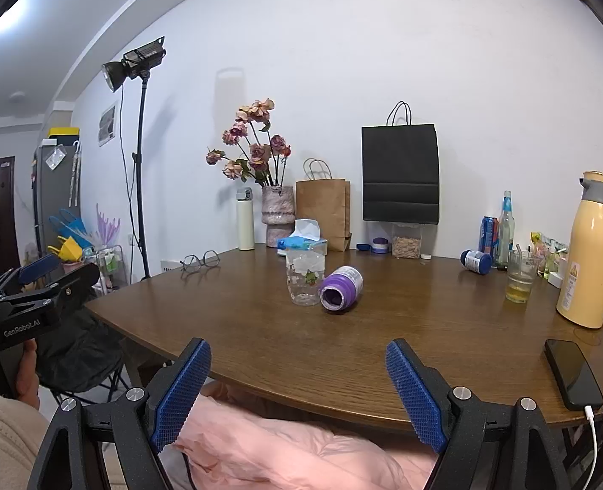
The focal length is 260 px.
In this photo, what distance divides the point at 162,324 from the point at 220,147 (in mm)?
1016

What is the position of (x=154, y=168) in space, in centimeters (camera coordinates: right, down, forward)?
(-92.1, -49.8, 140.6)

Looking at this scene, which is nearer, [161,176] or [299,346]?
[299,346]

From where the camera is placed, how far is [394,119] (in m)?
0.846

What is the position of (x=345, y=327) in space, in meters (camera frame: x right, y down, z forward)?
(0.068, 0.125, 0.382)

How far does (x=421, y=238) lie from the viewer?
80.2 cm

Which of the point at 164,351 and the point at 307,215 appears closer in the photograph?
the point at 164,351

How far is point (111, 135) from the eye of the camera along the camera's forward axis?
1.583 meters

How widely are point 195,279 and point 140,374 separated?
0.281 metres

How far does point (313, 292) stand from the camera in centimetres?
45.9

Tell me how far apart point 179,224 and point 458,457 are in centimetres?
153.5

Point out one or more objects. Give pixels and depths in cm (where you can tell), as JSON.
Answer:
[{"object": "cream-yellow thermos", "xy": [590, 257]}, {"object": "clear tumbler", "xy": [304, 279]}, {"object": "wood-grain table", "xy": [259, 341], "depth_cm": 34.3}]

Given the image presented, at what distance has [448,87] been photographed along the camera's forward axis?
72.9 cm

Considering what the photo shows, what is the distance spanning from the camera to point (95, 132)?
1700mm

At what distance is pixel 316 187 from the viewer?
96.7cm

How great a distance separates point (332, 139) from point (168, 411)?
40.26 inches

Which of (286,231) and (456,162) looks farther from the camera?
(286,231)

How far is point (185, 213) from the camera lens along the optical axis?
1343mm
